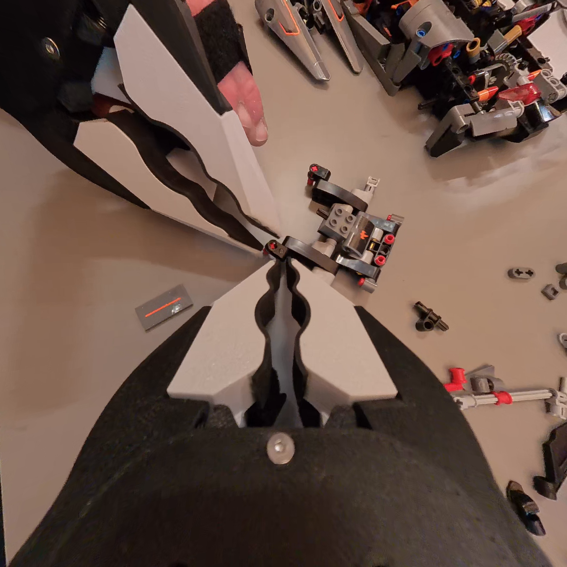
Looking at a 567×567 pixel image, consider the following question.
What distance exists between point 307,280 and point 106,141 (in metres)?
0.114

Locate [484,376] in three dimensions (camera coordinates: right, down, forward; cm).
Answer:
(12.4, 5.8, 14.7)

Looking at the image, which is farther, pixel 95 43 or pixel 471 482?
pixel 95 43

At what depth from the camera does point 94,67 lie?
4.03 inches

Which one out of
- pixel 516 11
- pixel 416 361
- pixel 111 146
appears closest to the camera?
pixel 416 361

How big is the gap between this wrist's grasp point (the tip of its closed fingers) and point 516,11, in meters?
0.252

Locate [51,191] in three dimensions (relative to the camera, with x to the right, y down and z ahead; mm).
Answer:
(-165, -66, 169)

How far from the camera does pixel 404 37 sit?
0.194 meters

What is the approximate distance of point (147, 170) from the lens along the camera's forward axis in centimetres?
11.7

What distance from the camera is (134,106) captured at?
100mm

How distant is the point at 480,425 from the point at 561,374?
65mm

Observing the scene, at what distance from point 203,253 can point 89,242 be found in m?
0.078

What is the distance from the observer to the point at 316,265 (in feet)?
0.484

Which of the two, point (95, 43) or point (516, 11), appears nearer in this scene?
point (95, 43)

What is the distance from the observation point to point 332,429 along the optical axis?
5.2 cm

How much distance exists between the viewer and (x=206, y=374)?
68 millimetres

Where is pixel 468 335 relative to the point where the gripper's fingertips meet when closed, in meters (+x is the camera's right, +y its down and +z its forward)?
(0.121, 0.049, 0.004)

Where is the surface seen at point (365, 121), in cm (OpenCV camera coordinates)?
(6.6, -13.1, 19.3)

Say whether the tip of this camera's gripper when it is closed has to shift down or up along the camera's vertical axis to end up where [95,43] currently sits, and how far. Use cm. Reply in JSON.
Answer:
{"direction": "up", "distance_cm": 7.5}

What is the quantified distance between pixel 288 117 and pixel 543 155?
206 mm

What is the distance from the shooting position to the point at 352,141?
0.188 m

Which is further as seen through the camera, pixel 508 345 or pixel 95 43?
pixel 508 345

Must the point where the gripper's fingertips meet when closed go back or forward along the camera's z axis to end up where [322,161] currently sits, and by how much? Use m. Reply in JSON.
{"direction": "forward", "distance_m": 0.031}

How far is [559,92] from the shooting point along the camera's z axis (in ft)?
0.525

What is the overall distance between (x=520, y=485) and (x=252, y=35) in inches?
14.85

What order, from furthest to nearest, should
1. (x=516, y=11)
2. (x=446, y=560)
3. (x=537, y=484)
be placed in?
(x=516, y=11)
(x=537, y=484)
(x=446, y=560)

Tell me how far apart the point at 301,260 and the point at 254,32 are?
219 millimetres
